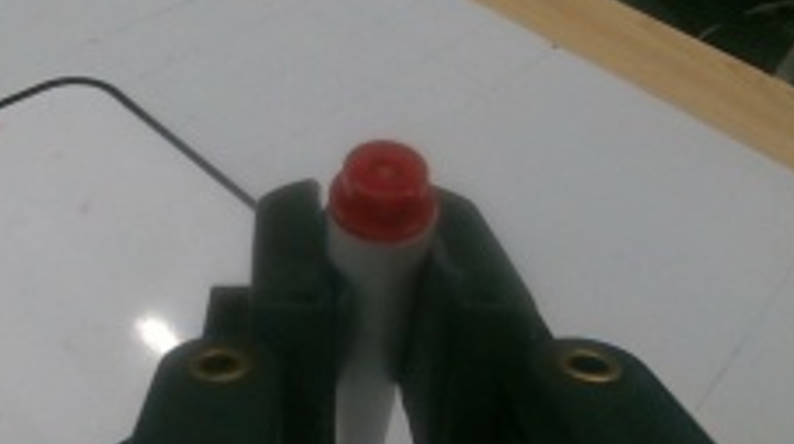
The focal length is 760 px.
Jaw opening for the red cap at (383, 201)?
=> 1.1 cm
I'd like the distance from the camera to the red cap at (383, 201).
=> 8.3 cm
